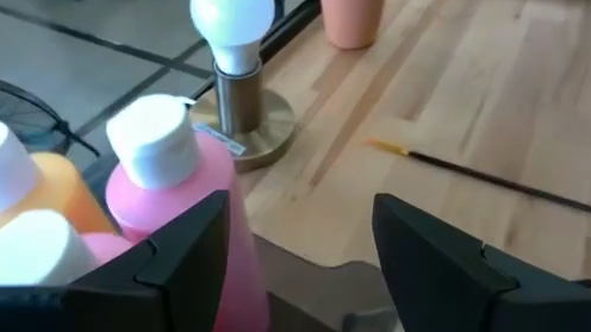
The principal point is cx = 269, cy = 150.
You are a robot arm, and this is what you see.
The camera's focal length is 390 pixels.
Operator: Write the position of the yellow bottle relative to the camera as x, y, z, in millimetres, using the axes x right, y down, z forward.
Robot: -91, 11, 130
